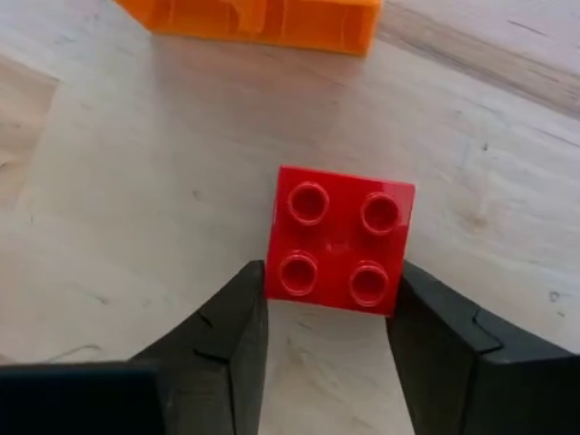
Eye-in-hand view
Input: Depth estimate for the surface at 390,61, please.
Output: Estimated at 0.094 m.
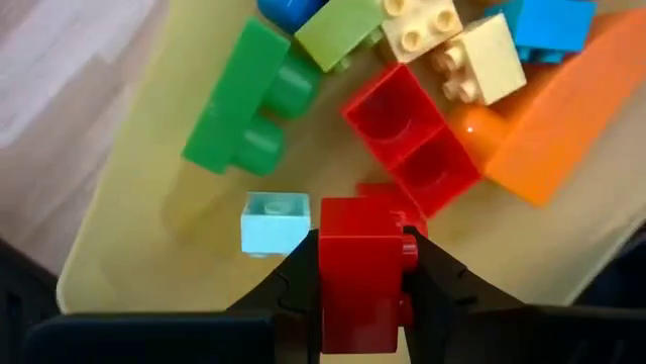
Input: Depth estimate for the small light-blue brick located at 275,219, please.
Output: Estimated at 0.155 m.
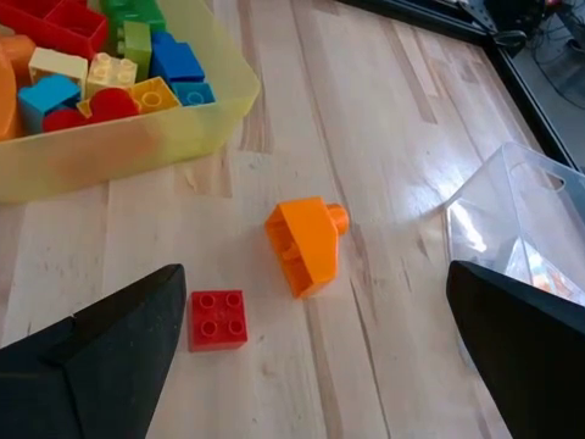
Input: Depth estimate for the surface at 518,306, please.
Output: Estimated at 0.081 m.
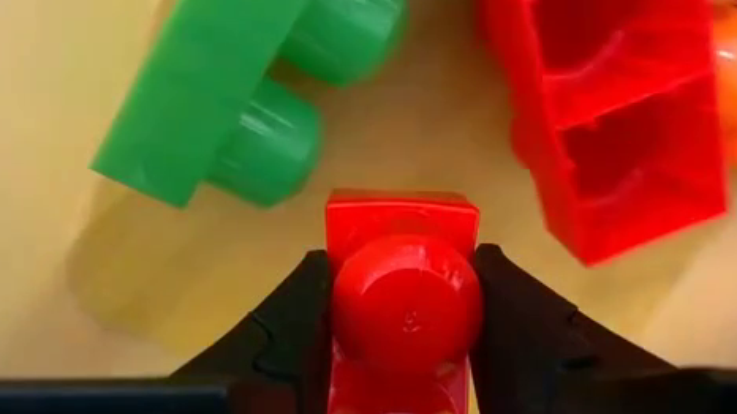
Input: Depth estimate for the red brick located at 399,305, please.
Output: Estimated at 0.083 m.
